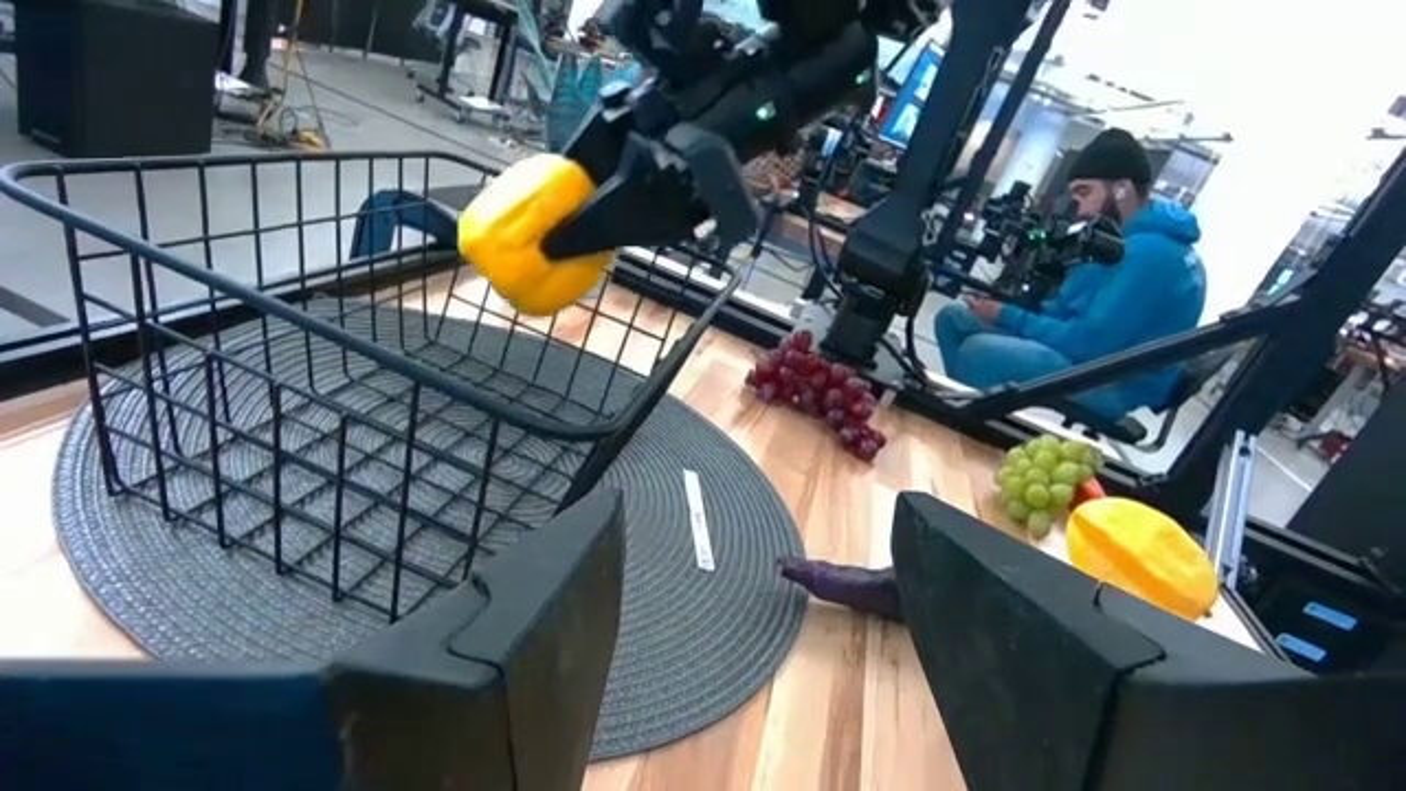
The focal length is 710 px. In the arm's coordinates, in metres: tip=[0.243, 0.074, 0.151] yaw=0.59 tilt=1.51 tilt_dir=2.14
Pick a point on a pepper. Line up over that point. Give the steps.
Pepper: at (534, 231)
Where the gripper would land: below the picture
Offset right in the picture ≈ -0.085 m
Offset up in the picture ≈ 0.222 m
Picture right, in the arm's axes = (cos(yaw), sin(yaw)) = (cos(0.59), sin(0.59)) = (0.831, 0.556)
Picture up, in the arm's axes = (-sin(yaw), cos(yaw)) = (-0.556, 0.831)
Move = offset right × picture right + offset up × picture up = -0.085 × (0.831, 0.556) + 0.222 × (-0.556, 0.831) = (-0.194, 0.137) m
Goal = tip + move = (0.243, 0.074) + (-0.194, 0.137) = (0.049, 0.211) m
Distance to move = √((-0.194)² + 0.137²) = 0.237 m
Lined up to begin with (within 0.02 m)? 0.237 ≥ 0.02, so no
